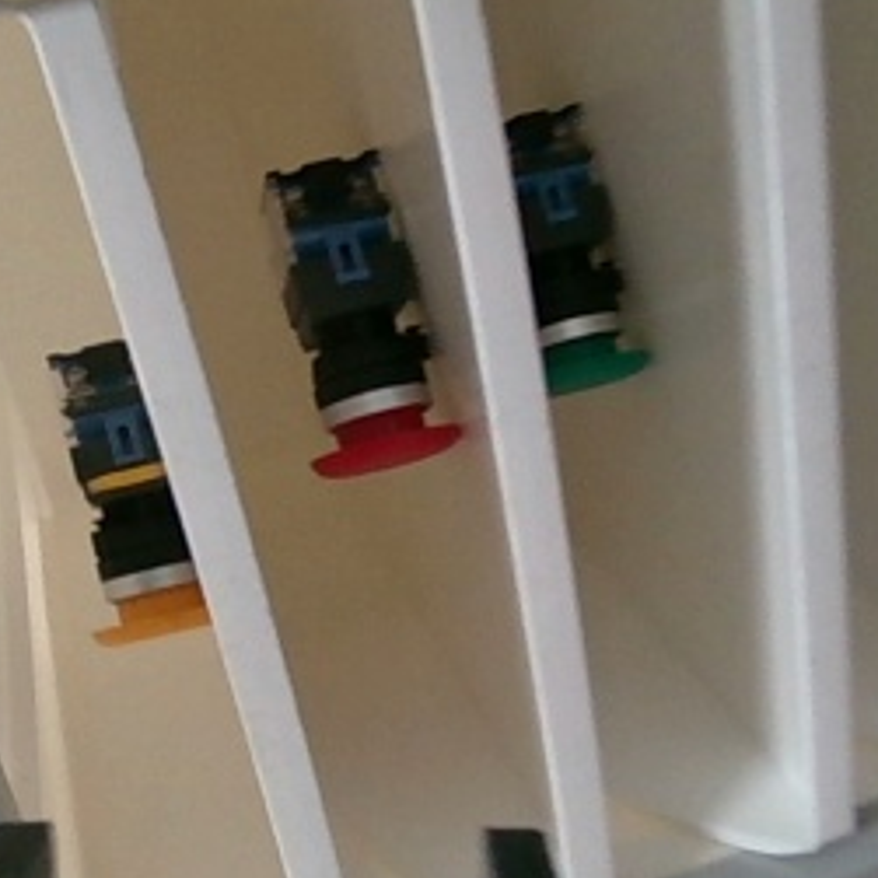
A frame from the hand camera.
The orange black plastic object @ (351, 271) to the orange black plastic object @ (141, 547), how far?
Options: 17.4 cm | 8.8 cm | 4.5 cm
8.8 cm

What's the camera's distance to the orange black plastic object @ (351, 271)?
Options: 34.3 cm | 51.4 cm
34.3 cm

